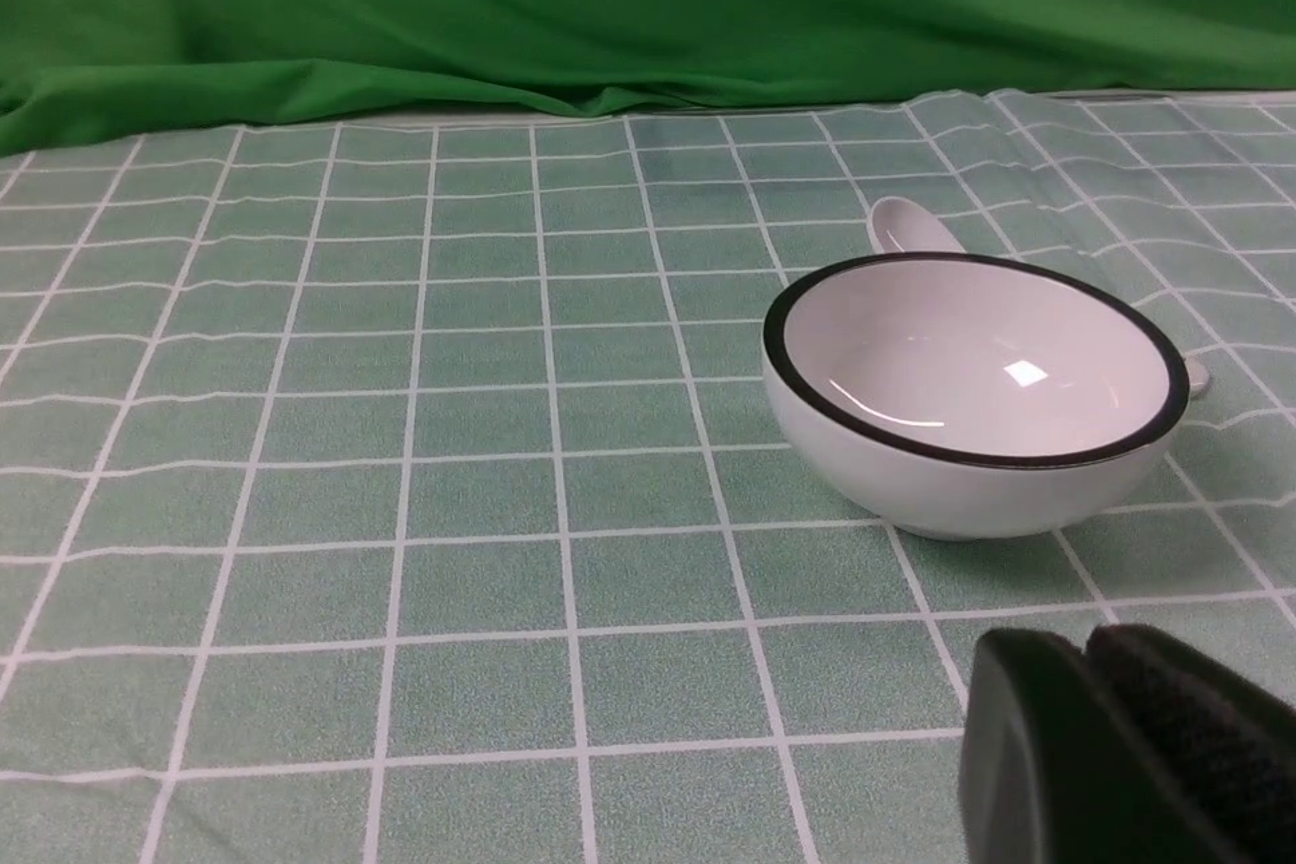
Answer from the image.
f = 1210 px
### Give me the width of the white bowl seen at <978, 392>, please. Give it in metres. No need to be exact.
In reality, the white bowl seen at <978, 392> is 0.11 m wide.

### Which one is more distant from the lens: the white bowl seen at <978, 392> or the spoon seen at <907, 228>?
As for the white bowl seen at <978, 392> and the spoon seen at <907, 228>, the farther away is the spoon.

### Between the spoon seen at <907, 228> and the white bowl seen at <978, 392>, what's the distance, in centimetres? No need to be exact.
The estimated distance from the white bowl seen at <978, 392> to the spoon seen at <907, 228> is 12 cm.

